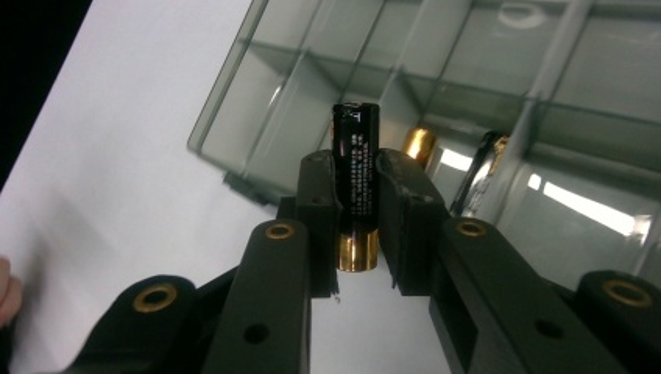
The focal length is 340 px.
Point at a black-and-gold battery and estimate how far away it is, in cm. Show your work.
Location: (354, 114)
Opposite edges: (355, 103), (355, 270)
Size in pixels = 270 - 103 = 167 px
Real size ≈ 4.8 cm
Depth = focal length * real size / size in pixels = 340 * 4.8 / 167 = 9.8 cm
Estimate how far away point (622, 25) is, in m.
0.131
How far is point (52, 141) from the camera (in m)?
0.356
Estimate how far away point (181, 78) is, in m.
0.270
